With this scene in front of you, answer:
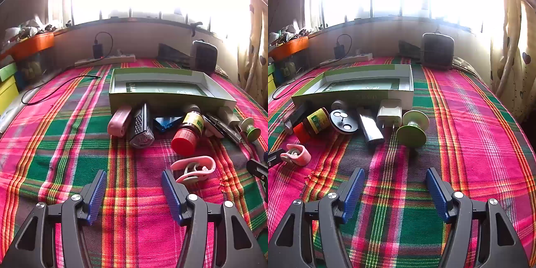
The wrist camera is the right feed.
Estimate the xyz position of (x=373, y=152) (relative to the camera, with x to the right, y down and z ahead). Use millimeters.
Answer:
(-33, 21, 142)

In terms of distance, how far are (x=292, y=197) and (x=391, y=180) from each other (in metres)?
0.118

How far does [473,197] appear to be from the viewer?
0.341 ft

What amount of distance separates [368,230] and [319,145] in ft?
0.407

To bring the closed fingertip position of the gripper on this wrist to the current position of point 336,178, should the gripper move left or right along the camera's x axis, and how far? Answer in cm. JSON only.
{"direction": "left", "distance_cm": 6.2}

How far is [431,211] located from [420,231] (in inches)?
0.82

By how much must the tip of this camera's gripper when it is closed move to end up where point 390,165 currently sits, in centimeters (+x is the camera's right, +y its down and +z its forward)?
(-0.5, -0.8, 0.3)

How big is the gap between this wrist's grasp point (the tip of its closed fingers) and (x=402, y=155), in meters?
0.023

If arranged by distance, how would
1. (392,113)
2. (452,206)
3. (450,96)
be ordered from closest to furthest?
(452,206)
(392,113)
(450,96)

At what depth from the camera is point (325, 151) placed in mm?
138

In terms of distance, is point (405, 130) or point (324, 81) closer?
point (405, 130)

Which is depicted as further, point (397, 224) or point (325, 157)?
point (325, 157)

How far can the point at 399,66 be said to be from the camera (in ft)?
0.919

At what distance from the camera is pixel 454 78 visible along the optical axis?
344mm

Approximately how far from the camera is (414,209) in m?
0.099

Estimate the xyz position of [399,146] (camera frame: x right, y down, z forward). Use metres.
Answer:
(-0.002, 0.014, 0.150)

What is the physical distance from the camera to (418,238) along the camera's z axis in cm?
7.9

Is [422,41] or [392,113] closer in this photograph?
[392,113]

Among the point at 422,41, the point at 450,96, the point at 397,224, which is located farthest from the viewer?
the point at 422,41

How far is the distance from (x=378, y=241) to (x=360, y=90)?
19.2 cm

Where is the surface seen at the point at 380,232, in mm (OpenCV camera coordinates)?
(-16, 83, 82)

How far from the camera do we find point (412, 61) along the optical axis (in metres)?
0.468

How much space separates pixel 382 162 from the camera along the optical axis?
0.133 m

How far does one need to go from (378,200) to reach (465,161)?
109 mm

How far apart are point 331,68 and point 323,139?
17.88 inches

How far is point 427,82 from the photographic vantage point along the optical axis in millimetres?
292

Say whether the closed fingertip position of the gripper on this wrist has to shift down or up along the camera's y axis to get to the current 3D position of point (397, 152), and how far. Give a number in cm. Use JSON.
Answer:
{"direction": "up", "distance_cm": 2.0}
